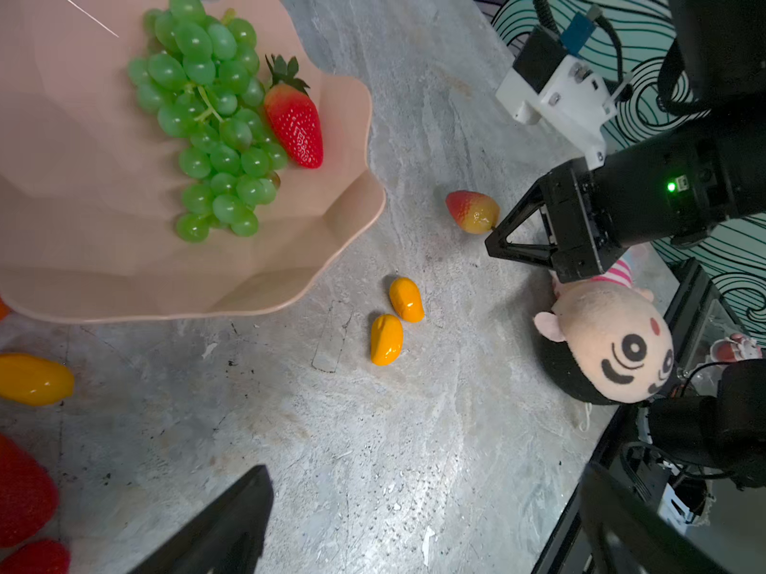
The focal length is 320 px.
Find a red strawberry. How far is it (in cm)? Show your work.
Location: (291, 110)
Edges: (268, 119), (314, 104)
Size in pixels = √((314 - 268)² + (119 - 104)²) = 48 px
Physical size ≈ 3.5 cm
Depth = focal length · physical size / size in pixels = 320 · 3.5 / 48 = 23.3 cm
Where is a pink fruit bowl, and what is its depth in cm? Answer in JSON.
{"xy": [80, 180], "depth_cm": 20.6}
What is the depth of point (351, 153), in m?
0.26
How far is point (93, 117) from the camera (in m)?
0.22
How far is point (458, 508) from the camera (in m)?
0.26
